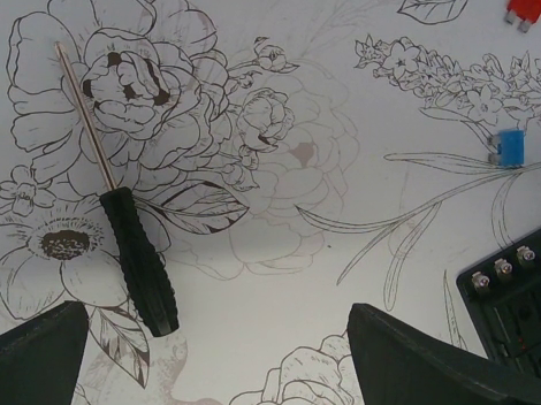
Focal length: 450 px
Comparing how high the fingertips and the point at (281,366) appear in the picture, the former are higher.
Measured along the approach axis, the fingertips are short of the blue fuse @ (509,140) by 125 mm.
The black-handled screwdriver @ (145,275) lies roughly 71 mm from the fingertips.
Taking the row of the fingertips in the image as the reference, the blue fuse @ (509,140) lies above it.
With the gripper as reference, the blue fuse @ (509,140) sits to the right.
